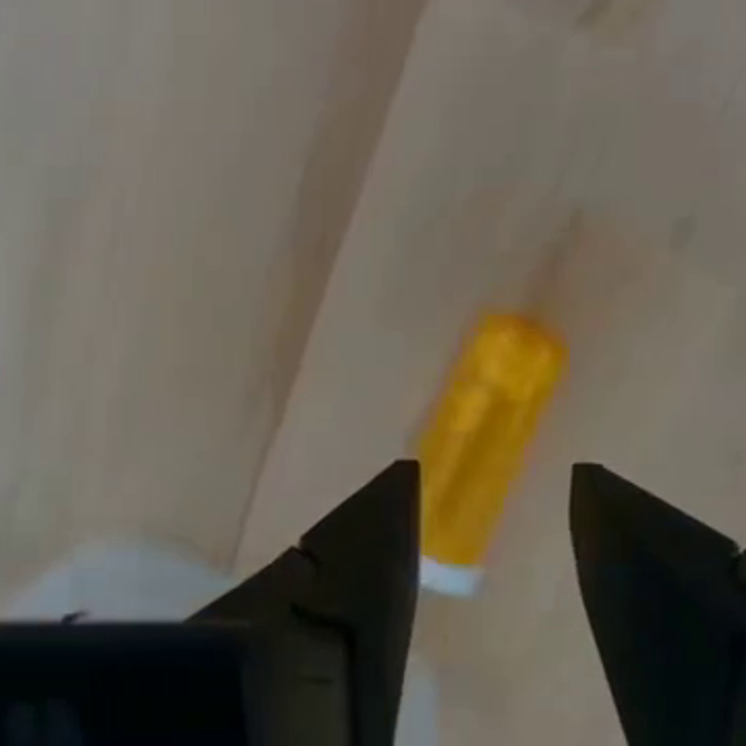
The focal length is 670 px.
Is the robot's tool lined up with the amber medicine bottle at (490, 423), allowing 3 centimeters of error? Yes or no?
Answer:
yes
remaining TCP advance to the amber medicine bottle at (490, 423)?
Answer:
~5.9 centimeters
